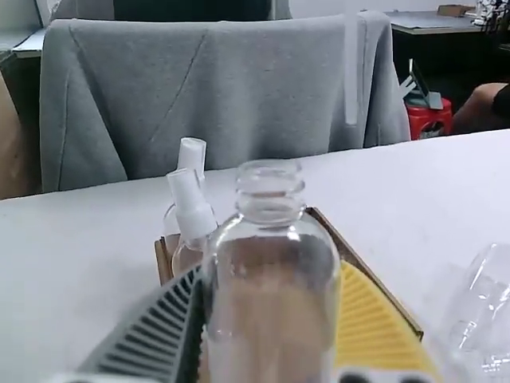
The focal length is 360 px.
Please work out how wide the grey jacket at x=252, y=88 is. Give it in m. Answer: 0.168
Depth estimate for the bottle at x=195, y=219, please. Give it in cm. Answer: 19.8
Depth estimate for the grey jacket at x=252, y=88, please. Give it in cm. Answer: 43.3
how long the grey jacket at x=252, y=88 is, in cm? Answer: 42.9
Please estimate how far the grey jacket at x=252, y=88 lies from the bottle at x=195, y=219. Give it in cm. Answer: 27.4
